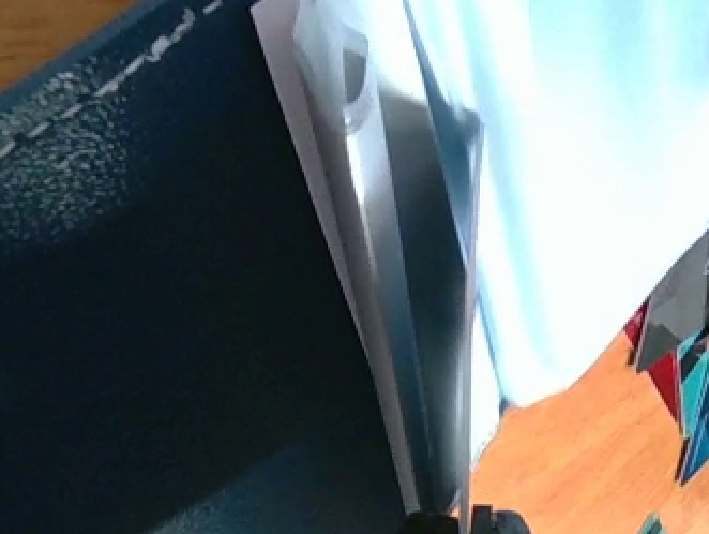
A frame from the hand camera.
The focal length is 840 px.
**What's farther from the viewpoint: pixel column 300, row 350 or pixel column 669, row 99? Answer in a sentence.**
Pixel column 669, row 99 is deeper.

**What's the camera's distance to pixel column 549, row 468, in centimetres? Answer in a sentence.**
The depth is 19.0 centimetres.

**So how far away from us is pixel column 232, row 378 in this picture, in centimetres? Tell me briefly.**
Looks like 10.3 centimetres.

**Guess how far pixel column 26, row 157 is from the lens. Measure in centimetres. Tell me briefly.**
7.6 centimetres, roughly.

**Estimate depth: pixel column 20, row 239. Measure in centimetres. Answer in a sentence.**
Its depth is about 7.8 centimetres.

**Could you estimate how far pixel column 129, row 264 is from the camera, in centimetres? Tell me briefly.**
Depth: 8.7 centimetres.

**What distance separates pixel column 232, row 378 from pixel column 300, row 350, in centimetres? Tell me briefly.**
About 1.0 centimetres.

